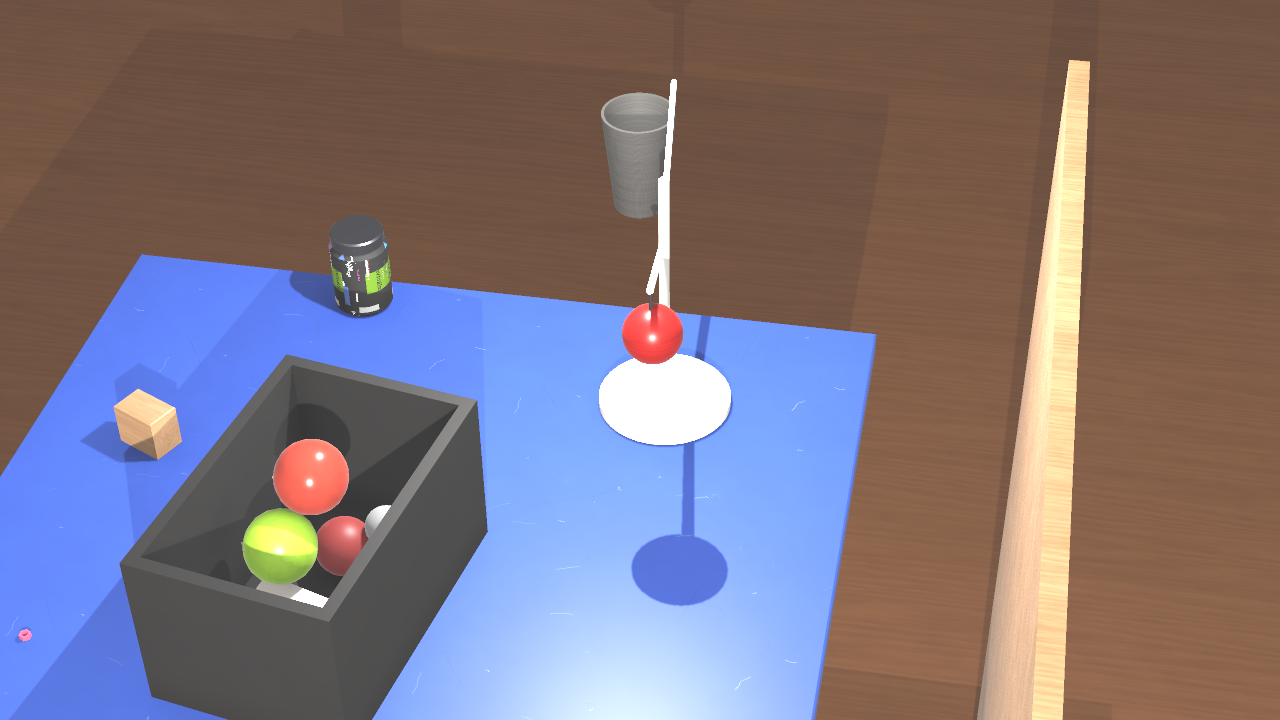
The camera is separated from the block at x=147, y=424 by 208 centimeters.
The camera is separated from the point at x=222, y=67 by 448 centimeters.
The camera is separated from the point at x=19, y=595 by 196 centimeters.
